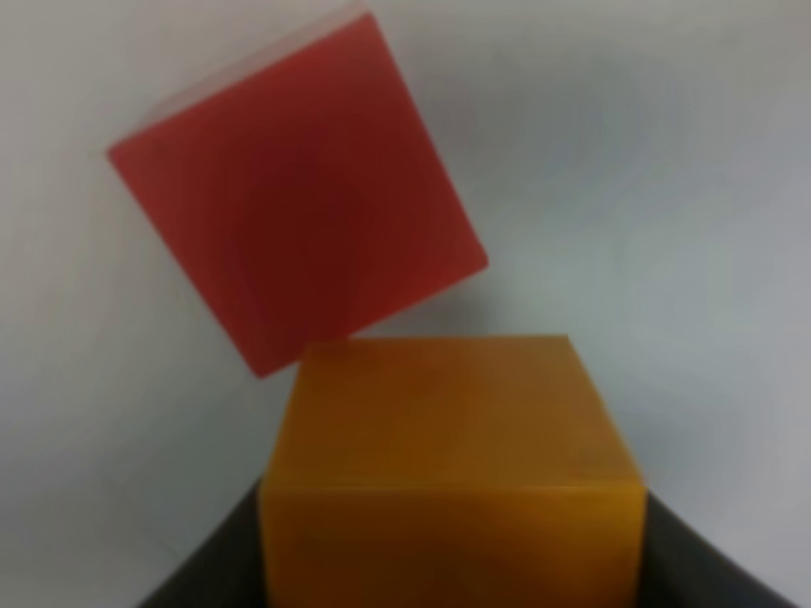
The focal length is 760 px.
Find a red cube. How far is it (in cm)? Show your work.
Location: (299, 203)
Endpoints: (174, 256), (426, 131)
Size in pixels = √((426 - 174)² + (256 - 131)²) = 281 px
Physical size ≈ 4.2 cm
Depth = focal length · physical size / size in pixels = 760 · 4.2 / 281 = 11.4 cm
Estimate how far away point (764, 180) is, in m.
0.161
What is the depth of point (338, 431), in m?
0.100
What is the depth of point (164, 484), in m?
0.168
